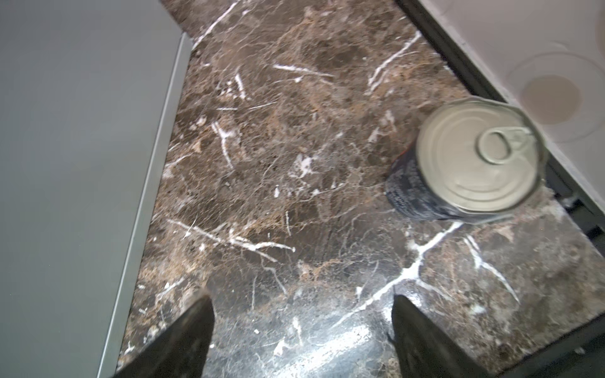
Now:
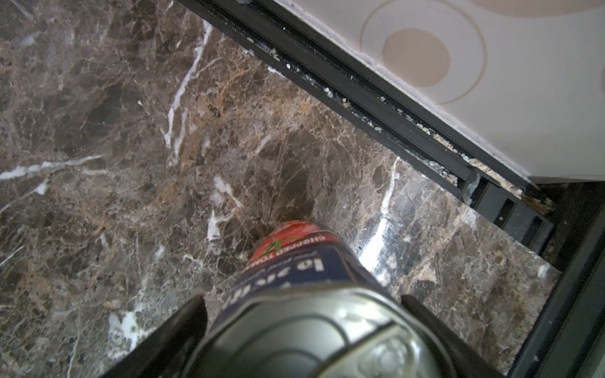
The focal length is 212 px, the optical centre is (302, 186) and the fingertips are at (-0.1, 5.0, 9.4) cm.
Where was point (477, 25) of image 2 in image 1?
out of view
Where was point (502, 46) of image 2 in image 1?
out of view
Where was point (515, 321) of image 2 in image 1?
[572, 307]
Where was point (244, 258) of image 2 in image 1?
[384, 160]
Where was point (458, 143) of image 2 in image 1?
[563, 177]
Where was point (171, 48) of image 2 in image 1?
[392, 38]
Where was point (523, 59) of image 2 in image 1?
out of view
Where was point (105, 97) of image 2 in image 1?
[348, 50]
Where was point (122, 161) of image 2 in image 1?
[342, 82]
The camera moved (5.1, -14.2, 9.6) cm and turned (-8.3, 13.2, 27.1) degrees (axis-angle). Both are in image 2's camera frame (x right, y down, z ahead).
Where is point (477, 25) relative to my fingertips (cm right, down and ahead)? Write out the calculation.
Match in image 1: out of view, so can't triangulate
Depth ≈ 13.5 cm
Right of the camera ≈ 11.2 cm
Down from the camera ≈ -9.7 cm
From the fingertips = (right, down, depth) − fingertips = (11.2, -9.7, 13.5) − (-0.1, 5.0, 9.4) = (11.3, -14.7, 4.1) cm
Would closing now pinch that exact spot? no
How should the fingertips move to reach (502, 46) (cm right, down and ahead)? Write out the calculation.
Match in image 1: out of view, so can't triangulate
Depth ≈ 13.7 cm
Right of the camera ≈ 13.0 cm
Down from the camera ≈ -8.5 cm
From the fingertips = (right, down, depth) − fingertips = (13.0, -8.5, 13.7) − (-0.1, 5.0, 9.4) = (13.1, -13.5, 4.3) cm
Would closing now pinch that exact spot? no
